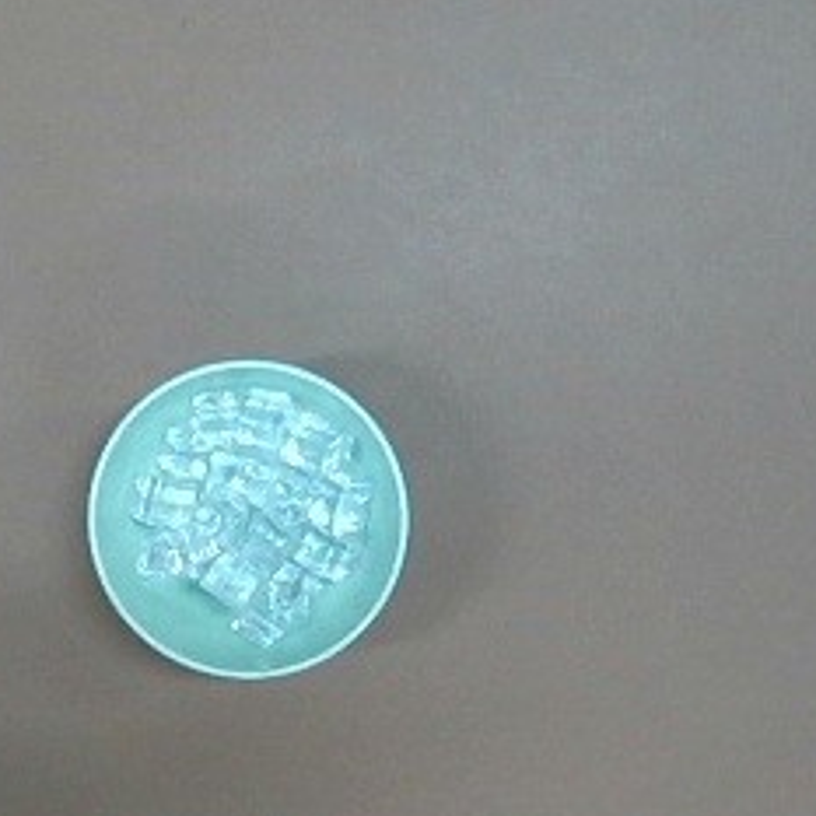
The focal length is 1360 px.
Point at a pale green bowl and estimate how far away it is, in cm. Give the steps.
Position in the image: (166, 614)
Edges: (89, 520), (408, 520)
Span in the image = 408 - 89 = 319 px
Real span ≈ 13.7 cm
Depth = focal length · real span / span in the image = 1360 · 13.7 / 319 = 58.4 cm
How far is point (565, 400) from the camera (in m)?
0.61
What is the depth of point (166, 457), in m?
0.59
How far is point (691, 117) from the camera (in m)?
0.60
